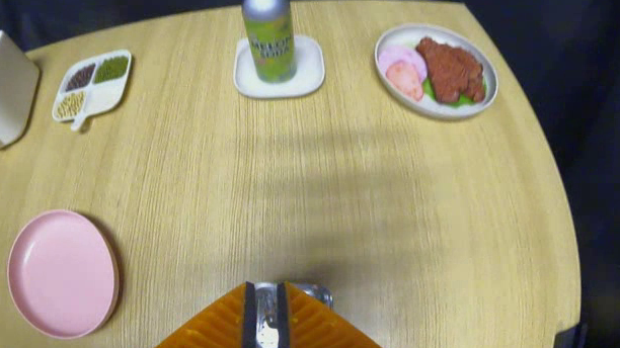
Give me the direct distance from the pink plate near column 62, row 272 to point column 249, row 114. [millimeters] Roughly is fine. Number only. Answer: 370
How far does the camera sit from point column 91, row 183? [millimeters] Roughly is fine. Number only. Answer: 407
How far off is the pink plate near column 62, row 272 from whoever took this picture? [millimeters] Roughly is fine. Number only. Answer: 336
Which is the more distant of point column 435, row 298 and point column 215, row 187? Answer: point column 215, row 187
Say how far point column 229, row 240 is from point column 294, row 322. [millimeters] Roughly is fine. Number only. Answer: 268
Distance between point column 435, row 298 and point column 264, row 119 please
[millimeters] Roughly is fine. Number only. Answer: 336
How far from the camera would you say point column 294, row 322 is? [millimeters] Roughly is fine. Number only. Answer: 112
